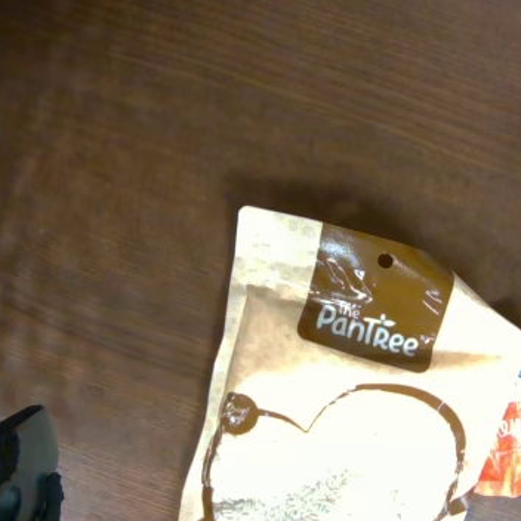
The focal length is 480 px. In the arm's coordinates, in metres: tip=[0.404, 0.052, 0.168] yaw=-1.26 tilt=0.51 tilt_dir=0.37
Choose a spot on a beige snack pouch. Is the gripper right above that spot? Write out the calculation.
Beige snack pouch: at (369, 360)
Where the gripper would land: (304, 340)
Offset right in the image ≈ 0.034 m
Offset up in the image ≈ -0.010 m
Image right, in the arm's axes = (cos(yaw), sin(yaw)) = (cos(-1.26), sin(-1.26)) = (0.306, -0.952)
Image up, in the arm's axes = (-sin(yaw), cos(yaw)) = (0.952, 0.306)
Move = offset right * image right + offset up * image up = 0.034 * (0.306, -0.952) + (-0.010) * (0.952, 0.306) = (0.001, -0.035) m
Goal = tip + move = (0.404, 0.052) + (0.001, -0.035) = (0.405, 0.017) m
Distance to move = sqrt(0.001^2 + (-0.035)^2) = 0.035 m
Lined up (within 0.02 m)? 0.035 >= 0.02, so no
